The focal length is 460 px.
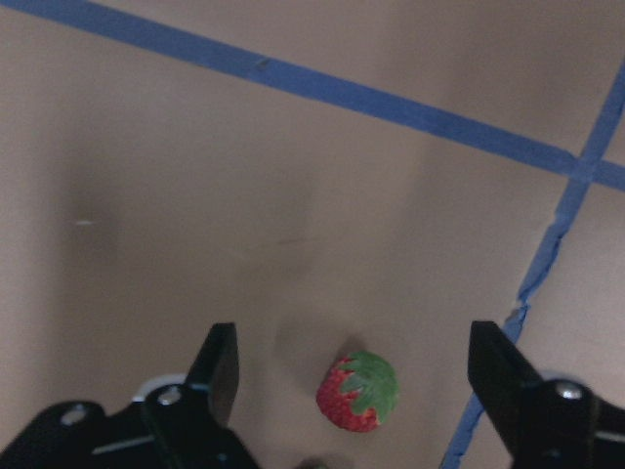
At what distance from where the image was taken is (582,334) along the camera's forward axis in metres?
0.212

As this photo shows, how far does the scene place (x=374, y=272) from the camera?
0.193m

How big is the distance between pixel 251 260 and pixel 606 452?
0.133 m

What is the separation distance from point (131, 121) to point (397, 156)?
102 mm

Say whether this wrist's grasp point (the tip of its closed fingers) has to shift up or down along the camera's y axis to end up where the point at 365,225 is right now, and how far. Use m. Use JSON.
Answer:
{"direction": "up", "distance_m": 0.042}

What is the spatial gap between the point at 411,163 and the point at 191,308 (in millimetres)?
108

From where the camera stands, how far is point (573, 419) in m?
0.094

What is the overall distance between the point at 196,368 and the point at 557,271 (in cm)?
16.0

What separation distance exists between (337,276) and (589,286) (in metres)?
0.115

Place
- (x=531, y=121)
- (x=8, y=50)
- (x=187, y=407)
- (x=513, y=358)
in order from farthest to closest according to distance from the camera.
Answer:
(x=531, y=121) > (x=8, y=50) > (x=513, y=358) > (x=187, y=407)

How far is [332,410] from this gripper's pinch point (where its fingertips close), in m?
0.045

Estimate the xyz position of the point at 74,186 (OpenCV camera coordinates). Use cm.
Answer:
(-9.3, -1.8, 17.3)

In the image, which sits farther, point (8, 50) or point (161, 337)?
point (161, 337)

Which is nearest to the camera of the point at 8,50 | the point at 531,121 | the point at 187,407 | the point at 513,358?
the point at 187,407

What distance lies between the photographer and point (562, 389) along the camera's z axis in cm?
10.7

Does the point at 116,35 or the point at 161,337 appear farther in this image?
the point at 161,337

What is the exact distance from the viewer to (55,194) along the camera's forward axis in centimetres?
17.3

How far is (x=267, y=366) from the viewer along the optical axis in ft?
0.659

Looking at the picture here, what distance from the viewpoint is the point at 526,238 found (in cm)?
19.5

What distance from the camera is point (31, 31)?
0.516 feet

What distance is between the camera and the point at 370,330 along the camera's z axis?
0.659 feet

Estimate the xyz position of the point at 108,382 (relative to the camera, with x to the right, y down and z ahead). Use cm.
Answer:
(-9.1, 6.5, 19.7)

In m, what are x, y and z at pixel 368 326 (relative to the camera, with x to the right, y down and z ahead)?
(0.021, 0.041, 0.200)

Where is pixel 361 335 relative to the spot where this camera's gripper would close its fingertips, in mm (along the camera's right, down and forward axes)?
(7, 7, 42)

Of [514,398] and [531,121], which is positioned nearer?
[514,398]

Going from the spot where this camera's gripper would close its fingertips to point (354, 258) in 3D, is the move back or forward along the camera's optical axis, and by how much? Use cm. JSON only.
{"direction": "forward", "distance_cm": 3.2}

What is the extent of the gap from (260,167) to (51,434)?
112mm
